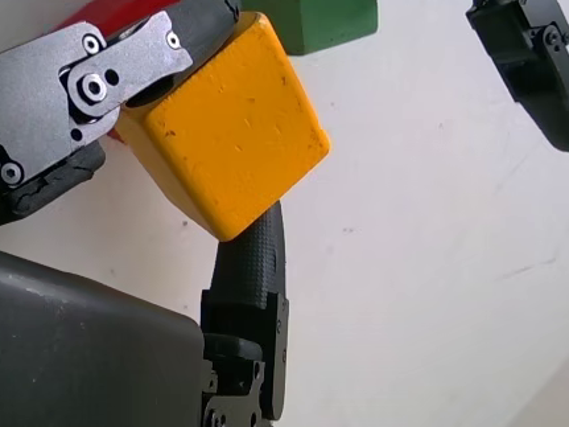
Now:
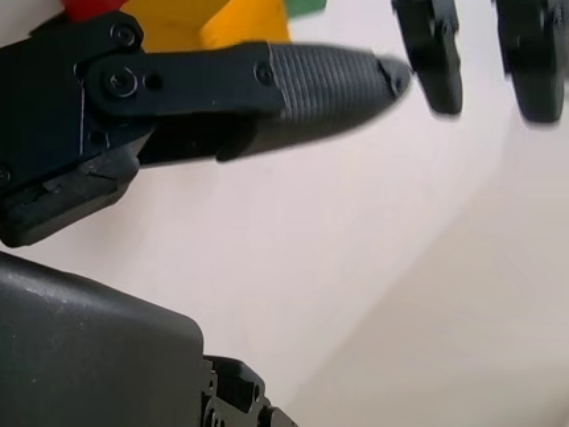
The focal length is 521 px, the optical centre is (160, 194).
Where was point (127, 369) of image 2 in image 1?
on the gripper
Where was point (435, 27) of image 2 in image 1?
[532, 37]
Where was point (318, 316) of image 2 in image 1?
[444, 400]
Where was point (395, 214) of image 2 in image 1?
[541, 271]
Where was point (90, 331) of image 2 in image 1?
on the gripper
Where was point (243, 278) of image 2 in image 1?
[329, 355]
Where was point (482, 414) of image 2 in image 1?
out of view
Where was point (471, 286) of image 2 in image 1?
out of view
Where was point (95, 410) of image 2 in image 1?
on the gripper
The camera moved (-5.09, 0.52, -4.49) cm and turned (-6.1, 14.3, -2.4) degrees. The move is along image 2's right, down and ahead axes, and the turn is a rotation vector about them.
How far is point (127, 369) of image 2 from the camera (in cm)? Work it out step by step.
Match in image 1: it moves with the camera, so can't triangulate
Depth by eye: about 8.0 cm
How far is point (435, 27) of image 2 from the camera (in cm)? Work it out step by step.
Match in image 1: (532, 37)
Lens distortion: too large to triangulate
Depth by eye: about 29.6 cm
